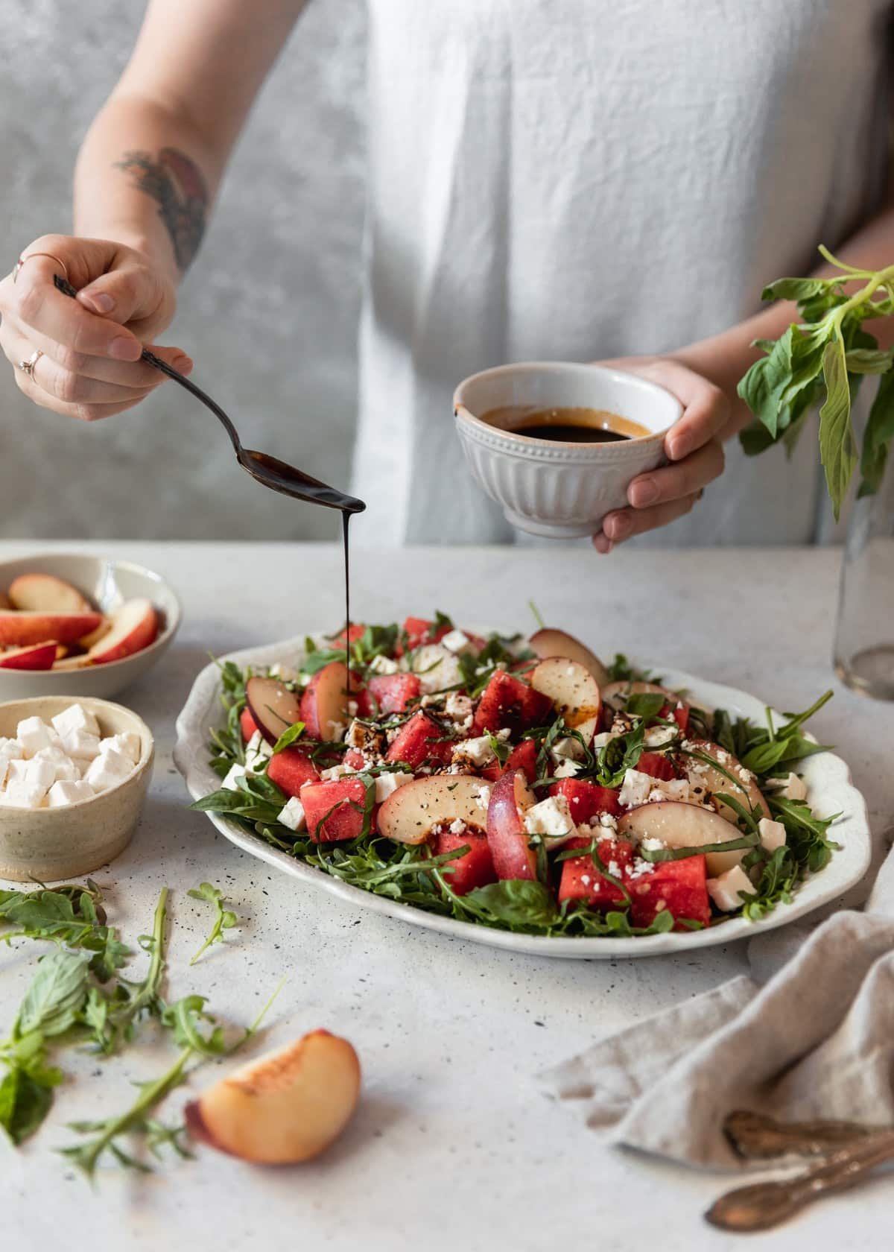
Need the camera-distance difference: the dark metal spoon at x=250, y=457 minus the peach slice on table at x=281, y=1102.

Approx. 206 mm.

How much is the distance from point x=646, y=264 to the white fluted bowl at x=551, y=463?

Approx. 316 mm.

Give the depth of the white fluted bowl at x=551, y=463 relative to the camera.

Approx. 927 mm.

What depth would a depth sensor at the camera report for the watermelon chunk at x=671, y=893?

Approx. 829 mm.

Camera-to-point x=331, y=934 range?

Approx. 865 mm.

Please tell me whether point x=390, y=1075 or point x=646, y=264 is farther from the camera.

Point x=646, y=264.

how far is the salad on platter at x=518, y=784 from the dark metal spoon at x=250, y=457 in real life

Approx. 235 mm.

